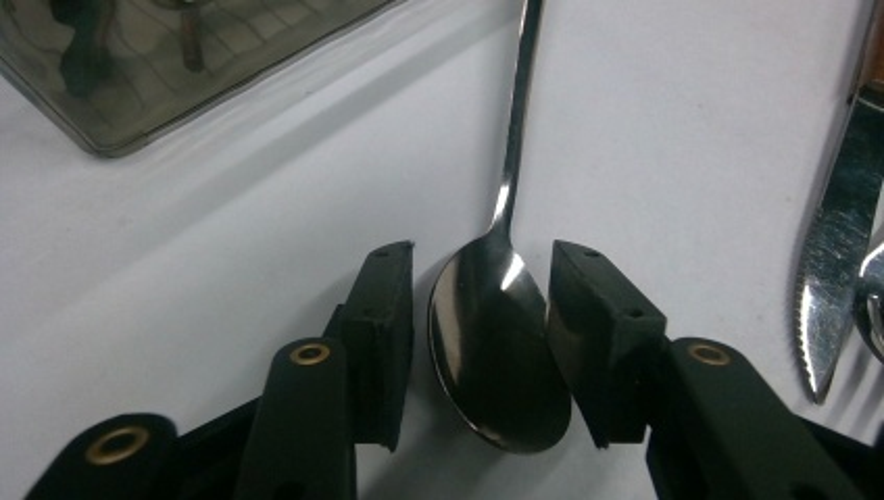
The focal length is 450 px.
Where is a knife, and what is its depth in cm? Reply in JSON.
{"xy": [837, 244], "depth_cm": 12.4}
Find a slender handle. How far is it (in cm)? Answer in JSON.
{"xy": [501, 221], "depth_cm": 12.6}
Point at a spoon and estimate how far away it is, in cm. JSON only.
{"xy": [499, 376], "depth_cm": 9.0}
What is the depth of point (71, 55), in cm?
10.0
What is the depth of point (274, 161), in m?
0.130
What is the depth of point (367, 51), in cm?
15.0
